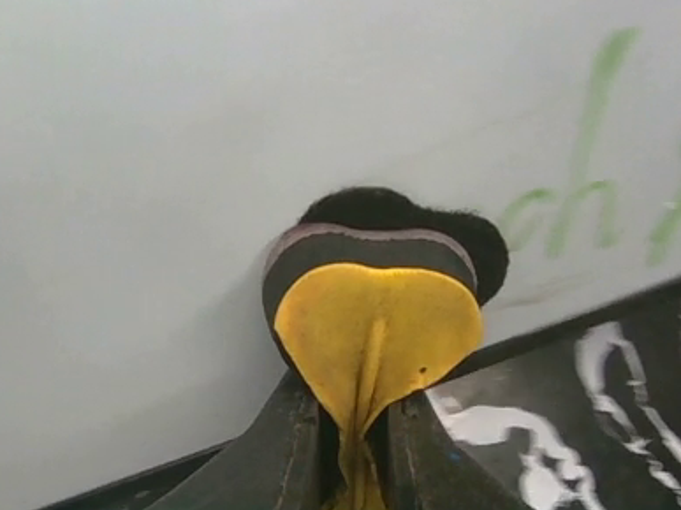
sensor-to-point at (x=669, y=287) distance (m): 0.150
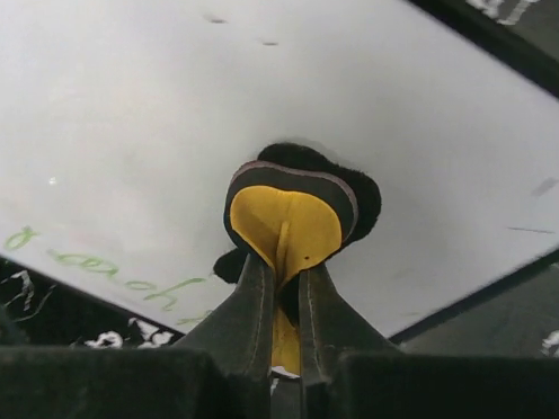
sensor-to-point at (x=549, y=70) distance (m): 0.103
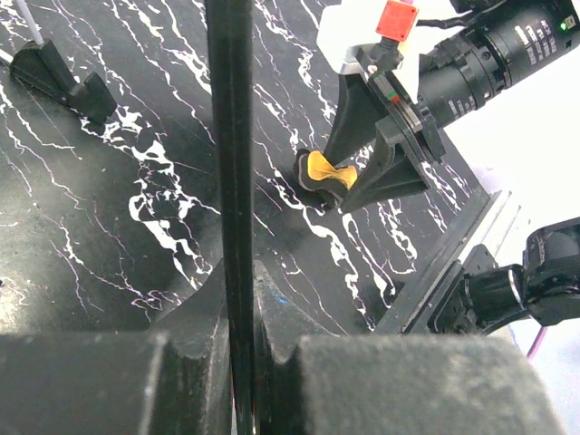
sensor-to-point at (x=285, y=290) distance (m): 0.337
